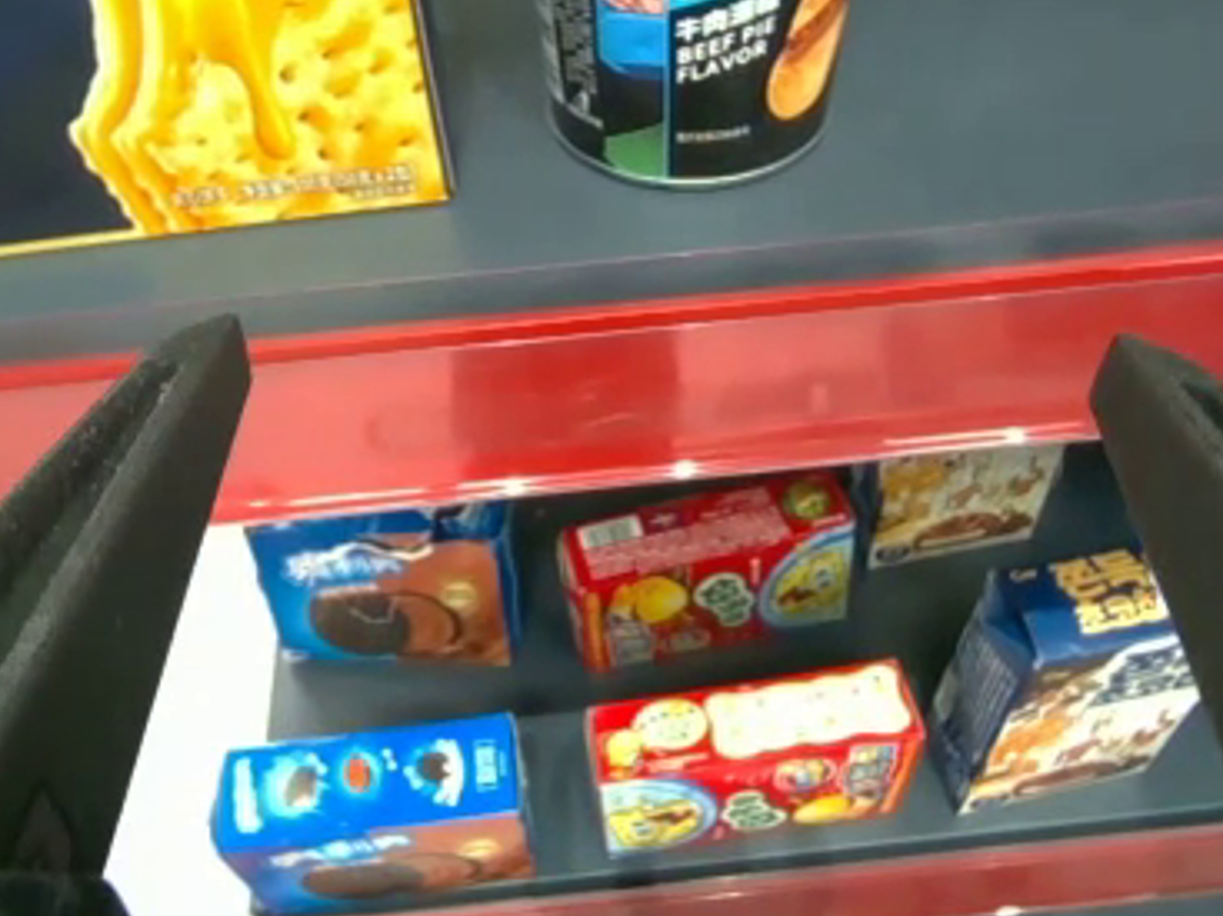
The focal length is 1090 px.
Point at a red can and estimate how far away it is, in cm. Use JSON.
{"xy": [711, 567], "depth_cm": 60.2}
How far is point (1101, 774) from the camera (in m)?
0.568
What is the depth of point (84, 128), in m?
0.245
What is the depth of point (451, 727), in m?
0.537
